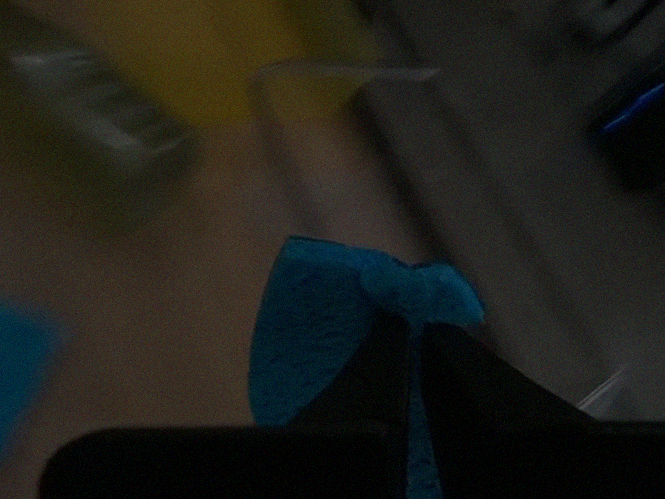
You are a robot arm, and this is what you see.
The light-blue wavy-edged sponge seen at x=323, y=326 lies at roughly 0.103m from the camera.
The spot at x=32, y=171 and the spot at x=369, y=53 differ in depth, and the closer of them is the spot at x=32, y=171.
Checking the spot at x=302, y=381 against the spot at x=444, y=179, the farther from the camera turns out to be the spot at x=444, y=179.
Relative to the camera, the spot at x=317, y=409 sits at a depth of 0.062m.
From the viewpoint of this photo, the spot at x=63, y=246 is 0.261m away.
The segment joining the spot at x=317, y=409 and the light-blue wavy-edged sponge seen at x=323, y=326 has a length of 0.041m.
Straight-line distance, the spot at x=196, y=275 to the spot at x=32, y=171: 0.107m.
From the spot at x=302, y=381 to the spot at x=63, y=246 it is 0.212m.
